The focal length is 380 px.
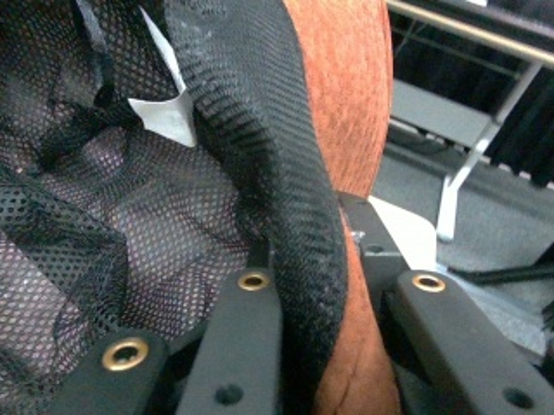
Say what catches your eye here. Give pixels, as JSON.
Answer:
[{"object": "white label", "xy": [167, 118]}]

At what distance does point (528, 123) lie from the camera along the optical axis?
185.2cm

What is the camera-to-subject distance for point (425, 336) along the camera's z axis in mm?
60

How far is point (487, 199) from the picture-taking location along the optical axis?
1775mm

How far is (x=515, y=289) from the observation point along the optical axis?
51.75 inches

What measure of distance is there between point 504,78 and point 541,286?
3.178 ft

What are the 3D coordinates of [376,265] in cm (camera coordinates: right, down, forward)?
(2.1, 1.2, 8.1)

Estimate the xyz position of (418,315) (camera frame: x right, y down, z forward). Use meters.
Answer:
(0.024, 0.018, 0.064)

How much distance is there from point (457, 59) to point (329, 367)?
2.04 meters

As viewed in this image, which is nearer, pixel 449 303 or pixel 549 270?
pixel 449 303

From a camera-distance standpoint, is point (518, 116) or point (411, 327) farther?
point (518, 116)

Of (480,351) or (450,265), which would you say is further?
(450,265)

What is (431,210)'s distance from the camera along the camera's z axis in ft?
5.32

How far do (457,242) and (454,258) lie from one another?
4.14 inches

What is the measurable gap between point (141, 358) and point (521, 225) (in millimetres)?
1971

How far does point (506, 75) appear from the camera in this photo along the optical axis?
1712mm

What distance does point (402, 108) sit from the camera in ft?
5.52

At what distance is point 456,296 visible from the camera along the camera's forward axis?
2.67 inches
